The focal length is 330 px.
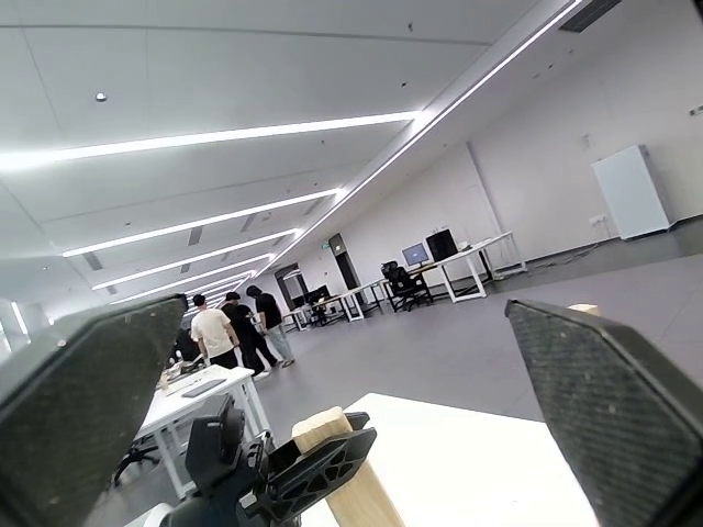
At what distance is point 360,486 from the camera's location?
0.259 m

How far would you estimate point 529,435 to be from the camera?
490mm

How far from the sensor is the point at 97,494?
6.0cm

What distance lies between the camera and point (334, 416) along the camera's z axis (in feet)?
0.805

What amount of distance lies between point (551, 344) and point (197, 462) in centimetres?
21.4

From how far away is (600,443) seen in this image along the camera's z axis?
6.1 centimetres

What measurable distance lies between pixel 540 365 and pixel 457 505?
1.432ft

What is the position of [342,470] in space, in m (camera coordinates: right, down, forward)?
(-0.005, 0.121, 0.216)

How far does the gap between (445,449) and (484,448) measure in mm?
64

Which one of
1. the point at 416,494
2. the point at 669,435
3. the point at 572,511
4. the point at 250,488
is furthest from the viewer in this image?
the point at 416,494

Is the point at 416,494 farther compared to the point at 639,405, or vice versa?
the point at 416,494

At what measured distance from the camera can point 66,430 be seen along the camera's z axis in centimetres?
5.4

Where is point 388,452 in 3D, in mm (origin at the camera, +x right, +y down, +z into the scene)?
(68, 303, 594)

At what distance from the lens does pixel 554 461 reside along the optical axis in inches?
16.68

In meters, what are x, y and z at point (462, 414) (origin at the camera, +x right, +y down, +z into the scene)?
(0.209, 0.243, 0.617)

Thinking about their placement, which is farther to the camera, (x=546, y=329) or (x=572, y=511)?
(x=572, y=511)

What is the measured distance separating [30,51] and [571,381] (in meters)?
2.580

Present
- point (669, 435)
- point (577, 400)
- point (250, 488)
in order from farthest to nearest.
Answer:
point (250, 488) > point (577, 400) > point (669, 435)

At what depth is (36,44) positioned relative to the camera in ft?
5.300

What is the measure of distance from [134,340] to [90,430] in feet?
0.061

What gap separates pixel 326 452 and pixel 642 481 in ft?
0.634

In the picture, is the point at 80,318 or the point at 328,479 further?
the point at 328,479

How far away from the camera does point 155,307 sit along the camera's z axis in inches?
3.12
